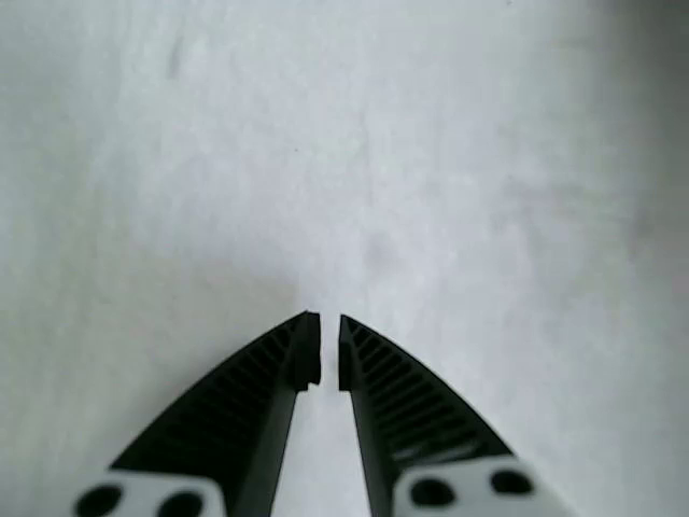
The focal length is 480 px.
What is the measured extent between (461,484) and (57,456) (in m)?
0.156

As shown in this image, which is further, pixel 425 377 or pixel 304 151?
pixel 304 151

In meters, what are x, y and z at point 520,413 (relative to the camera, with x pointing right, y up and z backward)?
(0.072, -0.063, -0.199)

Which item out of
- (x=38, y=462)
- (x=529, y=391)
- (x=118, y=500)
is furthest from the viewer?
(x=529, y=391)

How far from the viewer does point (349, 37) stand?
7.98 inches

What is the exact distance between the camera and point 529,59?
0.710 ft

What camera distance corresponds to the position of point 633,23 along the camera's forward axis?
0.226m

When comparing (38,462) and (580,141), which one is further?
(580,141)

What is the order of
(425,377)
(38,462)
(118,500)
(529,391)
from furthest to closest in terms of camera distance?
(529,391)
(38,462)
(425,377)
(118,500)

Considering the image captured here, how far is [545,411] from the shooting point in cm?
20.0

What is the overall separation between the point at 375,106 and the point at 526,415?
0.462ft

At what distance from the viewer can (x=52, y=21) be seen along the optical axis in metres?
0.183

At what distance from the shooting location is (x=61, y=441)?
0.167 metres

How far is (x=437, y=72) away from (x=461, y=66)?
0.42 inches

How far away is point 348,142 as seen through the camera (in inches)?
7.70

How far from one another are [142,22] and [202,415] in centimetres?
16.1

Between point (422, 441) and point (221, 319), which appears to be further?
point (221, 319)

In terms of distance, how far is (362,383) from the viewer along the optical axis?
0.106 m

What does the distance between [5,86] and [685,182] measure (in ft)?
0.918

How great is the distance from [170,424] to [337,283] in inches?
4.26

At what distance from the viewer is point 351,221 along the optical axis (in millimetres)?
196

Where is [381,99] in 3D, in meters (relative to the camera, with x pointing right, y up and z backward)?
(0.016, 0.065, -0.200)

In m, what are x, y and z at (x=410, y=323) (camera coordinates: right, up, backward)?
(0.028, -0.027, -0.200)
